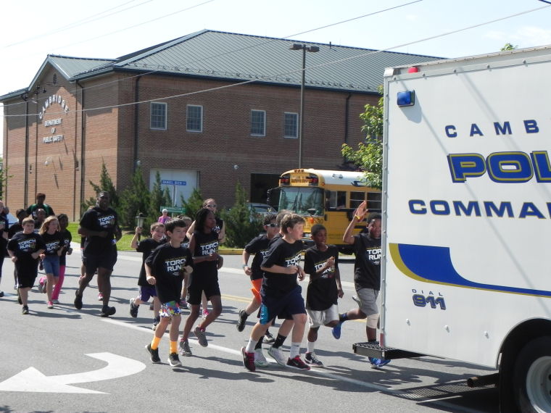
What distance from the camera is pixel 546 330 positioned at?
617cm

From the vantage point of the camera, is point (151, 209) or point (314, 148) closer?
point (151, 209)

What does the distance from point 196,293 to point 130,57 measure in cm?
3957

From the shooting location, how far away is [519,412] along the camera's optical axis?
641 centimetres

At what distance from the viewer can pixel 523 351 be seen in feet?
20.7

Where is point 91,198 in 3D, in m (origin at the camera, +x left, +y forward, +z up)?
(9.10, 39.66, 0.41)

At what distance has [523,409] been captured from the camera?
6.34 meters

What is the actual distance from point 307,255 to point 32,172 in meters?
46.5

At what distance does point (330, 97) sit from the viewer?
47625 millimetres

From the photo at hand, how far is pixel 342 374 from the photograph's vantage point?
865cm

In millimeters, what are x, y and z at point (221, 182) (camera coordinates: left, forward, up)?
(3073, 45562, 1341)

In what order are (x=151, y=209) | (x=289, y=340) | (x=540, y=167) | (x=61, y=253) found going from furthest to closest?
(x=151, y=209)
(x=61, y=253)
(x=289, y=340)
(x=540, y=167)

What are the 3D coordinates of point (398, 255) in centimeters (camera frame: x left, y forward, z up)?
(-113, 734, -45)

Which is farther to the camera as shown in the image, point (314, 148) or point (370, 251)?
point (314, 148)

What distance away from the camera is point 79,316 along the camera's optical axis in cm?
1267

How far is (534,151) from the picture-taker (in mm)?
6180

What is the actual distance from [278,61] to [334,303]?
131ft

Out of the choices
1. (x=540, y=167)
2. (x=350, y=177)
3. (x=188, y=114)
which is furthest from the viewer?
(x=188, y=114)

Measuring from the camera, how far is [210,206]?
11.4 m

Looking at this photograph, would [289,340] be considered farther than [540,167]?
Yes

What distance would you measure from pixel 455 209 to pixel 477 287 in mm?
685

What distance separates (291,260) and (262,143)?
38227 mm

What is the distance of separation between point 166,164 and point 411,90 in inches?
1472
